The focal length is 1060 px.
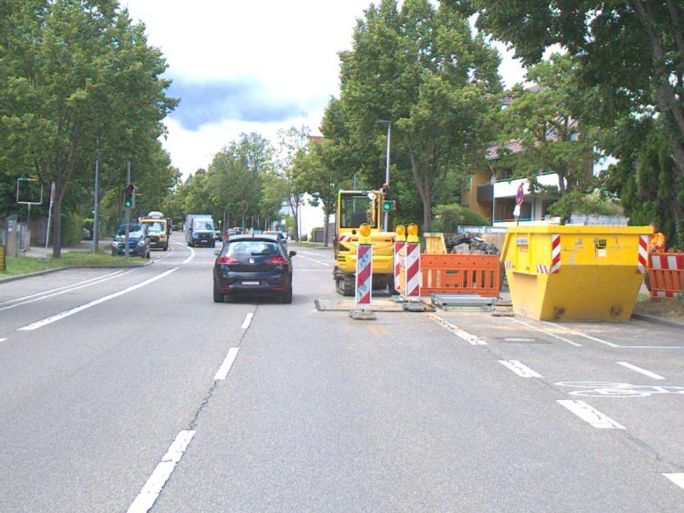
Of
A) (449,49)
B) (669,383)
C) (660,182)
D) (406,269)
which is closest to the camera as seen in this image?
(669,383)

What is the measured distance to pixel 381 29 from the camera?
159 ft

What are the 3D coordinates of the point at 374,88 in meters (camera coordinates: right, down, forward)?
(1.48, -7.45, 49.22)

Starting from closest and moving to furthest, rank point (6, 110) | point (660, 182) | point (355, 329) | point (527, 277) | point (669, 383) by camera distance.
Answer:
point (669, 383) → point (355, 329) → point (527, 277) → point (660, 182) → point (6, 110)

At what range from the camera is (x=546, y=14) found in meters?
24.2

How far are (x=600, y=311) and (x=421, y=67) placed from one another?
30375 millimetres

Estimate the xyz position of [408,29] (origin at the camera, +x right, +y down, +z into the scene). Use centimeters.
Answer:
(318, -1046, 5113)

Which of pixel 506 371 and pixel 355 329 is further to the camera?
pixel 355 329

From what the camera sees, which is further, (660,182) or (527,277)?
(660,182)

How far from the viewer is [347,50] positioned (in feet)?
165

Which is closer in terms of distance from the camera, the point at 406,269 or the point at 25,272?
the point at 406,269

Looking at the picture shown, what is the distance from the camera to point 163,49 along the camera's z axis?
1664 inches

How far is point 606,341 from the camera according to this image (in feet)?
51.7

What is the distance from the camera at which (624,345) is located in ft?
49.7

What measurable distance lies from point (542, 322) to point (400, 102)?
31231 mm

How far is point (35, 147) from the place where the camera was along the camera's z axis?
3941 cm

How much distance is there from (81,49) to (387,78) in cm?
1485

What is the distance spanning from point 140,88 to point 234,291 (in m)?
20.6

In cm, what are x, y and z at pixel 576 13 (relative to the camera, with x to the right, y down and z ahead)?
(526, -521, 2394)

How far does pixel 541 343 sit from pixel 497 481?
8724 mm

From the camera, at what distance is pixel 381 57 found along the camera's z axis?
48.3 m

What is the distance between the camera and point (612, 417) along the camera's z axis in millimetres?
9207

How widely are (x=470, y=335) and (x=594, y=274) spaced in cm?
373
